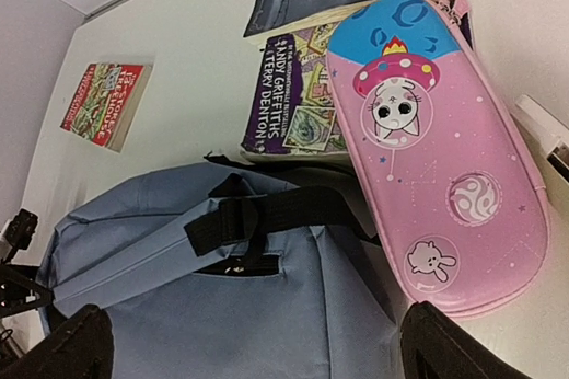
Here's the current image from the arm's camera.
Q: If I poke the pink pencil case seen at x=433, y=181 on its left side, will it slide toward the centre of the photo?
A: no
Q: If the photo were rotated a quarter turn counterclockwise, would the pink pencil case seen at x=433, y=181 end up nearer the top or bottom?
A: top
